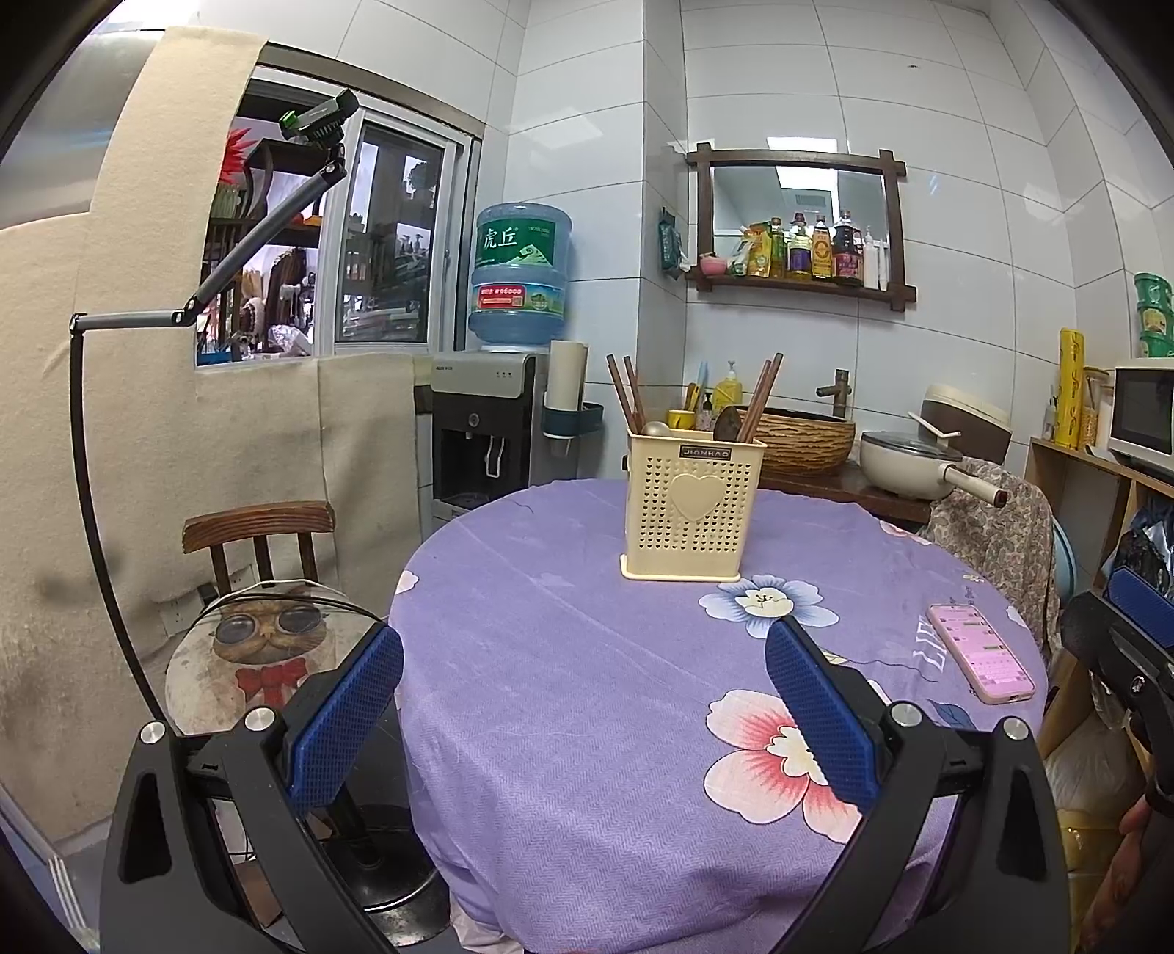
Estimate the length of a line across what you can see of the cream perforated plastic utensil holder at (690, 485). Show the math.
Actual span ≈ 13.2 cm
Opposite edges: (626, 502), (751, 510)
Span in the image = √((751 − 626)² + (510 − 502)²) = 125 px
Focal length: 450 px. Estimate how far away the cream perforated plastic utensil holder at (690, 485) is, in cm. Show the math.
Depth = focal length × actual span / span in the image = 450 × 13.2 / 125 = 47.5 cm
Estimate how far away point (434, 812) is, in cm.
21.8
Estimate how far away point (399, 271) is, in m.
1.083
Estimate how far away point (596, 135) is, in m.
1.029
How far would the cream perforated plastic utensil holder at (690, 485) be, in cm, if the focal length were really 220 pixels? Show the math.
Depth = focal length × actual span / span in the image = 220 × 13.2 / 125 = 23.2 cm
